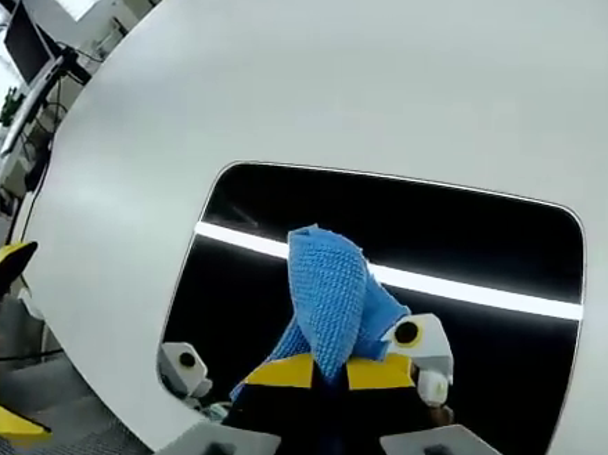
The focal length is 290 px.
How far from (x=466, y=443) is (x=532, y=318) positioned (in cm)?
9.0

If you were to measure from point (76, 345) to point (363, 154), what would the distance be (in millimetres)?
306

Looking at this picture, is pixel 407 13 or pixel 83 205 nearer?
pixel 407 13

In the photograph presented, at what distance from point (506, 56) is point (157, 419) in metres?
0.376

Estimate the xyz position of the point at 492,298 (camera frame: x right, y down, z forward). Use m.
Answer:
(0.089, 0.034, 0.115)

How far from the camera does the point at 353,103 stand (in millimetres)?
185

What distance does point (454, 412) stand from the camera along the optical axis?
0.331 ft

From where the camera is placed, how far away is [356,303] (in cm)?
9.6

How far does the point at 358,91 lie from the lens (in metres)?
0.188

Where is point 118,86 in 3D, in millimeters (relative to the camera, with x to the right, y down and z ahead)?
(-318, -239, 380)

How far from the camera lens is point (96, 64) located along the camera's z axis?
291.5 cm

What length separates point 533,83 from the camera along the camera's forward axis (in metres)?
0.144

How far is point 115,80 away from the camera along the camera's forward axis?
1.326 ft

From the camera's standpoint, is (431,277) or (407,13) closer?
(431,277)

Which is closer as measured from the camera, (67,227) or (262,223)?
(262,223)

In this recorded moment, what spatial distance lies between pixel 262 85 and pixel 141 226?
15.5 centimetres

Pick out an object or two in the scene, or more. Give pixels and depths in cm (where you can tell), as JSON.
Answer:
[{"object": "cloth", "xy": [327, 298], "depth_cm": 9.5}, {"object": "mirror", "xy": [464, 241]}]

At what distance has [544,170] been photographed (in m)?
0.125
